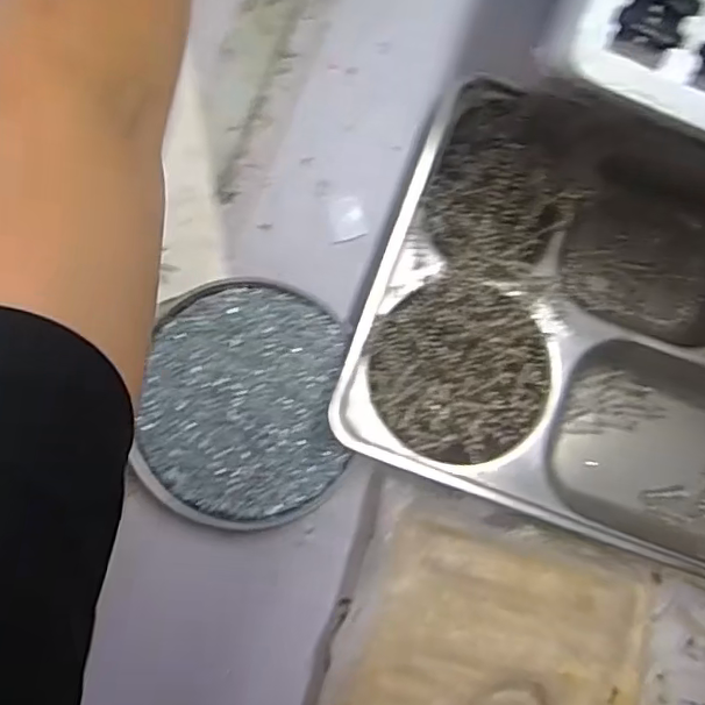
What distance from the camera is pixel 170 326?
365 mm

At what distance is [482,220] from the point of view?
35.6cm

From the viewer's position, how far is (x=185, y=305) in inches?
14.42

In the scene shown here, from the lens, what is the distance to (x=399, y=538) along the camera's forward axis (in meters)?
0.349

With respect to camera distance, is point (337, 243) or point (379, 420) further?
point (337, 243)

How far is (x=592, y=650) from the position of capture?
355 mm

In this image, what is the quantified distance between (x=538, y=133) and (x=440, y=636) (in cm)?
28.0

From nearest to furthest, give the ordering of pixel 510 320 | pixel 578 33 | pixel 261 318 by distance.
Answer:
pixel 578 33, pixel 510 320, pixel 261 318

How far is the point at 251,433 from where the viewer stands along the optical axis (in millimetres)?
376

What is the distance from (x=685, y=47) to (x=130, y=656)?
39.7cm

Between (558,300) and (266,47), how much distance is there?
22.8 cm

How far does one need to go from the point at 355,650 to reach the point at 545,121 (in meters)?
0.303

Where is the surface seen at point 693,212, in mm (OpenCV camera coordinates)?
(202, -83, 394)

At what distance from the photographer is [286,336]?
375 mm

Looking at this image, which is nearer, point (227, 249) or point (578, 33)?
point (578, 33)

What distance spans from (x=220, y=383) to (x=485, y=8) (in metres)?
0.279

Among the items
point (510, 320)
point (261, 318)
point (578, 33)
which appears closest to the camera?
point (578, 33)

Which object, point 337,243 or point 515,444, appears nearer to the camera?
point 515,444

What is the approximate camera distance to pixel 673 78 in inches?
9.48

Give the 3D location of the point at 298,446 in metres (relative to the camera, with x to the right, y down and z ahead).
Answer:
(-0.032, 0.054, 0.375)

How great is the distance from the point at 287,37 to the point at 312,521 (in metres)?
0.290

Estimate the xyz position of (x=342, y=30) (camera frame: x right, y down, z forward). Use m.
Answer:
(-0.007, -0.197, 0.403)

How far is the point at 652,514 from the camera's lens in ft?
1.270
